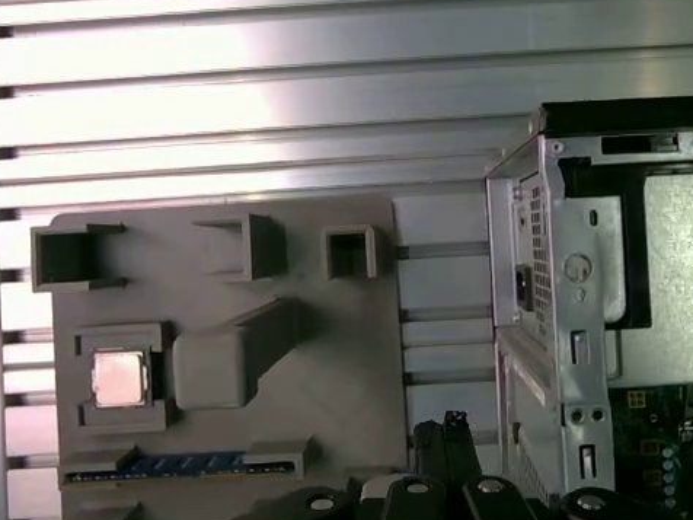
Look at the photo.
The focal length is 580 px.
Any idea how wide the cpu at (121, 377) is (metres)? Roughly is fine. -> About 0.03 m, judging by the image.
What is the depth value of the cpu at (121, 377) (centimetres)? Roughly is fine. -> Estimated at 35 cm.
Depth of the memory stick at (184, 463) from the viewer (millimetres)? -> Somewhere near 344 mm.
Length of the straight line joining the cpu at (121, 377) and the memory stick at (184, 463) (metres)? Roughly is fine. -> ~0.06 m
